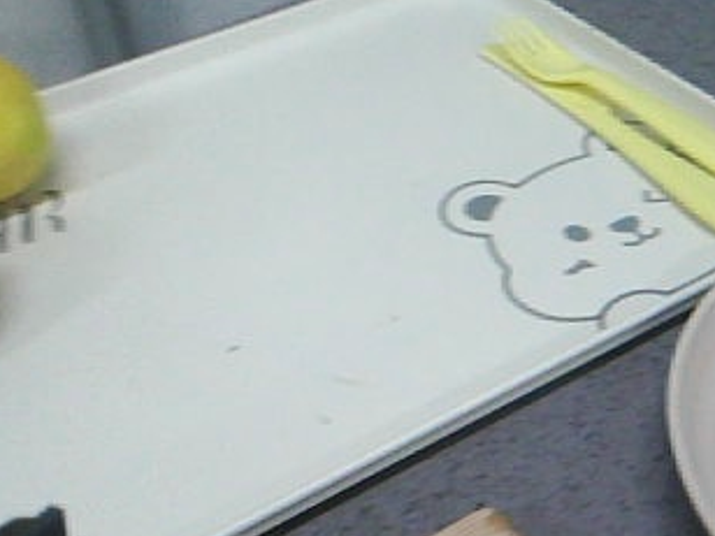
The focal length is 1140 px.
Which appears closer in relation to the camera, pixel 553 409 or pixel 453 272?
pixel 553 409

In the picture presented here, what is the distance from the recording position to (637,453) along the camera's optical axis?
329 millimetres

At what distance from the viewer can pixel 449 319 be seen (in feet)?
1.233

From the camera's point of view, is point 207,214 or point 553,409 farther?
point 207,214

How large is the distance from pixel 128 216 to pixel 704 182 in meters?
0.213

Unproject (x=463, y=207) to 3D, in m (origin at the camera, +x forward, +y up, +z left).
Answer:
(0.422, 0.022, -0.039)

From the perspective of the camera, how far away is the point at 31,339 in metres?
0.392

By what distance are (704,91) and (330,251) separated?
0.183m

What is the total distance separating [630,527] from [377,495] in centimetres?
7.3

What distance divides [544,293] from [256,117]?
0.164m

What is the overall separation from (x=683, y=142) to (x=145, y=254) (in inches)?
8.00

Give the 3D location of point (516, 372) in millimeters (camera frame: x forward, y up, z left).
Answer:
(351, -32, -49)

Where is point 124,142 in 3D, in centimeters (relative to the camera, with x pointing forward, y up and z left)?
(47.9, 5.0, 9.3)

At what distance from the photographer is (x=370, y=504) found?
32.7cm

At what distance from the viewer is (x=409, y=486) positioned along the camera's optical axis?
1.080ft

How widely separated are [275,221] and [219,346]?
6.8 cm

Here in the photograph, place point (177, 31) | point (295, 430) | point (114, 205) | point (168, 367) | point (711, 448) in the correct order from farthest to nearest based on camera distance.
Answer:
1. point (177, 31)
2. point (114, 205)
3. point (168, 367)
4. point (295, 430)
5. point (711, 448)

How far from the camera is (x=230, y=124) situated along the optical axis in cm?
48.4

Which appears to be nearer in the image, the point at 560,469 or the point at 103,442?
the point at 560,469

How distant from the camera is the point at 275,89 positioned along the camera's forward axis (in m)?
0.501

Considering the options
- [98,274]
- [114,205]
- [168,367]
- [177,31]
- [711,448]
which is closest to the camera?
[711,448]

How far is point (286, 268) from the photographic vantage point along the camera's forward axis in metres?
0.406

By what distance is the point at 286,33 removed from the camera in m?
0.531
